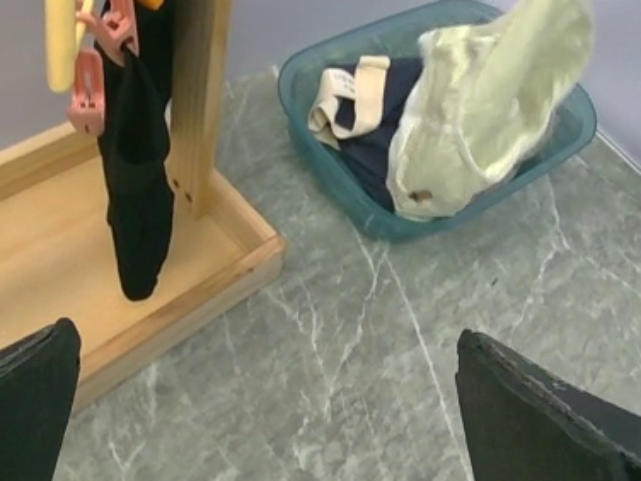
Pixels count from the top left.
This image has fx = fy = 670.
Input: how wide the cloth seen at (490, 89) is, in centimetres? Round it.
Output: approximately 11 centimetres
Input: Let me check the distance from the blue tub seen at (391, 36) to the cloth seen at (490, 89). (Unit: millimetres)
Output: approximately 321 millimetres
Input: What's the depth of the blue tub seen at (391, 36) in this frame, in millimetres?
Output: approximately 776 millimetres
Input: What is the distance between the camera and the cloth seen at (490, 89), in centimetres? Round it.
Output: approximately 49 centimetres
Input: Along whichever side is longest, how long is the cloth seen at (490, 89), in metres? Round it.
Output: approximately 0.18 metres
